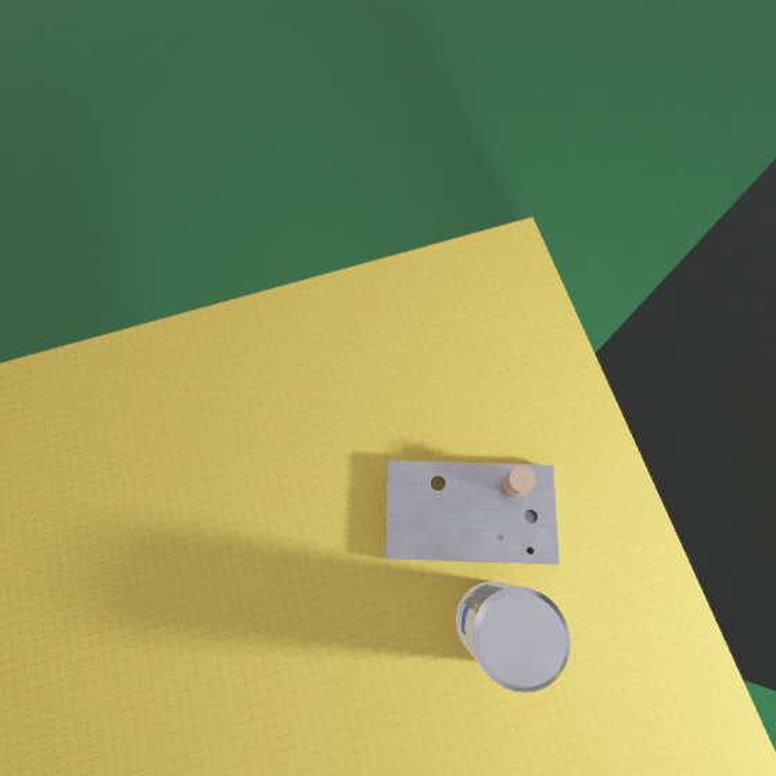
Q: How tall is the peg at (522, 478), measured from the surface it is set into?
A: 3.1 centimetres.
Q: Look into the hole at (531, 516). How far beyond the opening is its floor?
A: 1.4 centimetres.
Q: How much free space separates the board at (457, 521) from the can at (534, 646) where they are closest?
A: 1.6 centimetres.
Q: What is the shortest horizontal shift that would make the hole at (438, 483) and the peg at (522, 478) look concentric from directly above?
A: 7.1 centimetres.
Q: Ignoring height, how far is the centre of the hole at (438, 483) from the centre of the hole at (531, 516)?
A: 8.8 centimetres.
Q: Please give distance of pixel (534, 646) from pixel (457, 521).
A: 14.2 centimetres.
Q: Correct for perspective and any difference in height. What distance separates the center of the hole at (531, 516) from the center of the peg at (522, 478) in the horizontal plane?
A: 3.2 centimetres.
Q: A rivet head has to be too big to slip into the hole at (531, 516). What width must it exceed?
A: 1.2 centimetres.
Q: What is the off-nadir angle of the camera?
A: 18°.
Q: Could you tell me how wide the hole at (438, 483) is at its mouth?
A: 1.4 centimetres.
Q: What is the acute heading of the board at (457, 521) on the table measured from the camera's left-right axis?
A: 2°.
